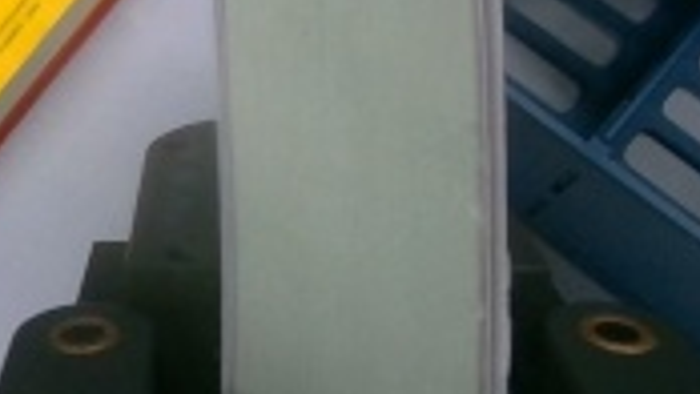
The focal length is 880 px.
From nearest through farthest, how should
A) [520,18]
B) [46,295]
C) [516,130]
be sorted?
[516,130] < [46,295] < [520,18]

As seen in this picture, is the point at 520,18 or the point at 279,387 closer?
the point at 279,387

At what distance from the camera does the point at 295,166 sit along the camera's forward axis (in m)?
0.070

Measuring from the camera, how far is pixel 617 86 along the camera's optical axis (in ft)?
1.141

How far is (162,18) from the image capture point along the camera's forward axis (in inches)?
13.82

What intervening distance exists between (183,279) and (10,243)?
0.278 meters

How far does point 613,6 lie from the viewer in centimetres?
35.5

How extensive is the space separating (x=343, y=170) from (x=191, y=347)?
2.2 centimetres

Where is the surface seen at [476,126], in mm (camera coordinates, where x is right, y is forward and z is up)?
(10, 71, 6)

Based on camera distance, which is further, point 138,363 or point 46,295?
point 46,295

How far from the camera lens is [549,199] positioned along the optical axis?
298mm

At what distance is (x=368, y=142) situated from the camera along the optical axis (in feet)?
0.229

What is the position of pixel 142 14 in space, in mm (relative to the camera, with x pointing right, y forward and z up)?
(-86, 351, 76)

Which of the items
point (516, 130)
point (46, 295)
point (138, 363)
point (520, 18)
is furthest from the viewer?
point (520, 18)

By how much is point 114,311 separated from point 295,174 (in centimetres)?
2.0

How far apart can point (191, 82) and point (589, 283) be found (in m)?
0.168

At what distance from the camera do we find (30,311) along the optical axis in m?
0.324

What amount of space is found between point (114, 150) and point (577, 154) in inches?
6.96

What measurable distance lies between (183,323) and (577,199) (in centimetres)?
21.9

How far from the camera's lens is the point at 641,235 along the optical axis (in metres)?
0.271

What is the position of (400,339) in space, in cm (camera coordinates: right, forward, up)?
(0.4, 7.1, -1.1)

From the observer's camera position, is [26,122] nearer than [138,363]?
No

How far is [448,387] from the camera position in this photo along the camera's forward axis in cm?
7.2
